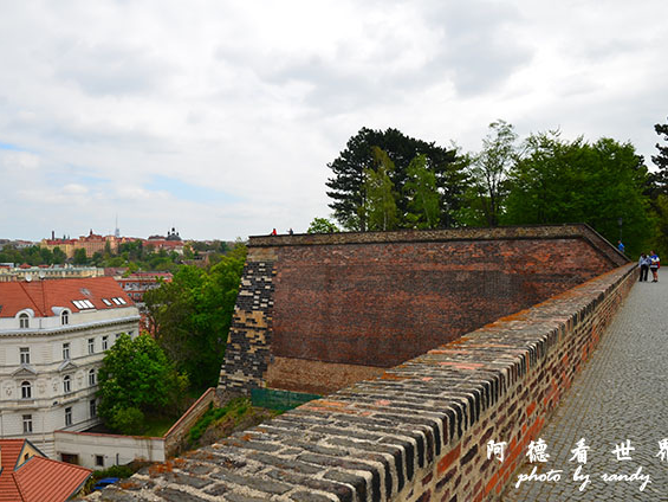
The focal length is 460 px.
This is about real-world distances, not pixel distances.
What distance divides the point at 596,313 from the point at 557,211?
20.0 meters

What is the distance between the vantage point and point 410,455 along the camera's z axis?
1856 mm

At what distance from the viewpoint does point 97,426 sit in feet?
84.7

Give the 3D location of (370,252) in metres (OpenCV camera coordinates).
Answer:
(1.31, 0.06, 16.60)

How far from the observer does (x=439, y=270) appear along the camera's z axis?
15308 millimetres

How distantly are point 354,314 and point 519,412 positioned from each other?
43.6 feet

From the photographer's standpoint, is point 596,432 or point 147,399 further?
point 147,399

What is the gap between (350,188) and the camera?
125 ft

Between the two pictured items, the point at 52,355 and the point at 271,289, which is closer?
the point at 271,289

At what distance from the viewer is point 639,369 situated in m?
6.05

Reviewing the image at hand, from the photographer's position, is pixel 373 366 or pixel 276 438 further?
pixel 373 366

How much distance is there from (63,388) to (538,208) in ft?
91.4

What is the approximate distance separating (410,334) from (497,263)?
12.0ft

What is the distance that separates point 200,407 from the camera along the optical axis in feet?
72.6

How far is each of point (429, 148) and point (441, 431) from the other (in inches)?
1421

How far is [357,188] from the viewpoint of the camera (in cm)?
3796

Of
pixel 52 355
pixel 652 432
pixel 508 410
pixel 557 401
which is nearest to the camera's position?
pixel 508 410

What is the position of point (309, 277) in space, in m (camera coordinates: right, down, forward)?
(-0.96, 1.03, 17.74)

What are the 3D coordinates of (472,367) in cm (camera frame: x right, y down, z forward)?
(94, 79, 317)

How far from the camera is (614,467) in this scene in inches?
131

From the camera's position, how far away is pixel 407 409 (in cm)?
231

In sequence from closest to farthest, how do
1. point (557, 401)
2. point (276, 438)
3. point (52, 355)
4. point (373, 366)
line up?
point (276, 438) < point (557, 401) < point (373, 366) < point (52, 355)

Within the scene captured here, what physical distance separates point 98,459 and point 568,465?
25428 millimetres
